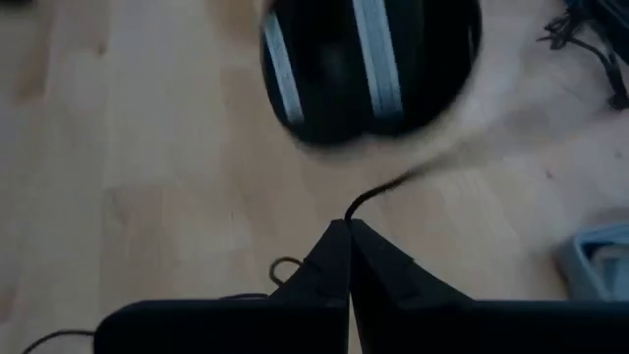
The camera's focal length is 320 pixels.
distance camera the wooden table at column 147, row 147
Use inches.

8.8 in

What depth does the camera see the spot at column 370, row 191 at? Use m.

0.222 m

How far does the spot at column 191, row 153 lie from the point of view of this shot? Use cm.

22.4 cm

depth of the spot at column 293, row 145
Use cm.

23.4 cm

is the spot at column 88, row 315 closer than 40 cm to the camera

yes

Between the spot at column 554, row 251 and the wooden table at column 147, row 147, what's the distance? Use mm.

286 mm

